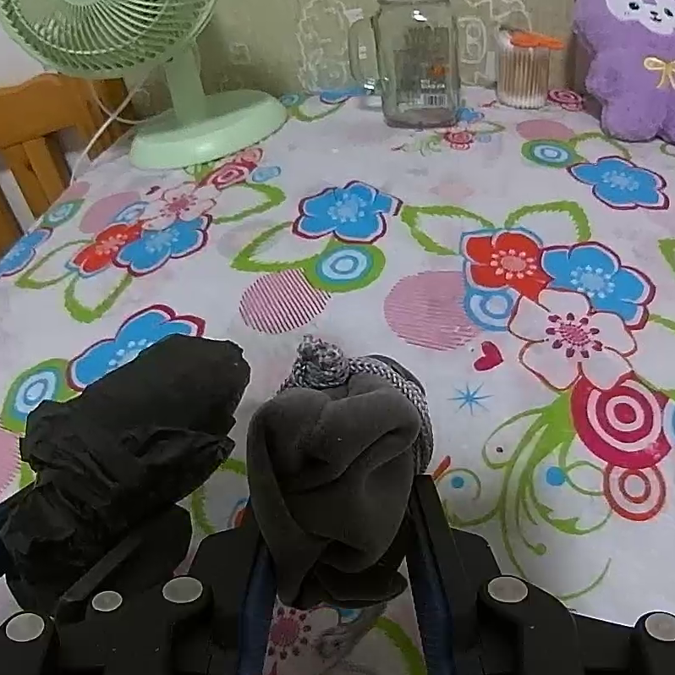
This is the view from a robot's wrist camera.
Query: For the purple plush bunny, the stationary target, which direction must the grey cloth at [334, 453] be moved horizontally in the image?
Result: Right.
Query: If the gripper picked up the grey cloth at [334, 453], would it bring it closer to the camera or farther from the camera to place it at the purple plush bunny?
Result: Farther.
Query: Robot gripper fingers open to 1.5 centimetres: is the grey cloth at [334, 453] too wide to fit between them?
Result: Yes.
